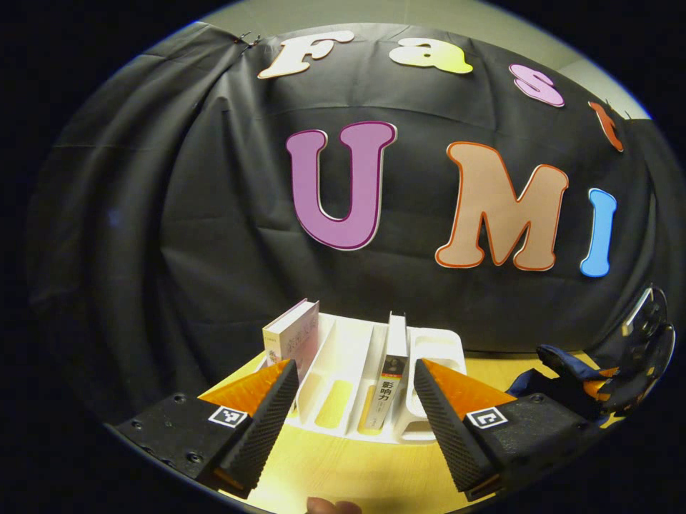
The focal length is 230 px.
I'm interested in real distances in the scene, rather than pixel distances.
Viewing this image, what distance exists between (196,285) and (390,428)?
2.260 ft

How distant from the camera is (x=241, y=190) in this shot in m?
0.595

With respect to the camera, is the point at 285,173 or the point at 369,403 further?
the point at 285,173

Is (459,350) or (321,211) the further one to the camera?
(321,211)

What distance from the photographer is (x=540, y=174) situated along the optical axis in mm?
368

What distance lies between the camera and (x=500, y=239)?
437mm

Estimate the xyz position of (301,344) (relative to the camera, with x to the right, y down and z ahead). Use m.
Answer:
(-0.077, 0.177, 0.378)

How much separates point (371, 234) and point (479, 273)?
0.283m

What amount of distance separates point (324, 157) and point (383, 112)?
0.652ft

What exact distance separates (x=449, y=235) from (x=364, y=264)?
21.8 cm

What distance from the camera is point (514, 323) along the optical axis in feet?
1.598

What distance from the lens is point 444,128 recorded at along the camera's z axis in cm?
41.9

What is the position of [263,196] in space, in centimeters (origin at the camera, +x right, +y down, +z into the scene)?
(-22.3, -19.0, 58.9)

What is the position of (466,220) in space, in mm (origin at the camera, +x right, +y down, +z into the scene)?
(271, -93, 449)

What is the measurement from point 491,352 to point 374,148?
72.8 cm

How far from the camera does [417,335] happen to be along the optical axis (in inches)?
16.54

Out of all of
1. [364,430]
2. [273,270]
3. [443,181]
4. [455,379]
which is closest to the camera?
[455,379]

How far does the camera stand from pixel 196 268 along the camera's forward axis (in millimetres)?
610

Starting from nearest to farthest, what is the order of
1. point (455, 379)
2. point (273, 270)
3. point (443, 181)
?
1. point (455, 379)
2. point (443, 181)
3. point (273, 270)

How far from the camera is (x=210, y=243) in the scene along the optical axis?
0.608 meters

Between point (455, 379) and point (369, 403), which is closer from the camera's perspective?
point (455, 379)

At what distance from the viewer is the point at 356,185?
1.582ft

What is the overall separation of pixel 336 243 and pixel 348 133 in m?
0.298
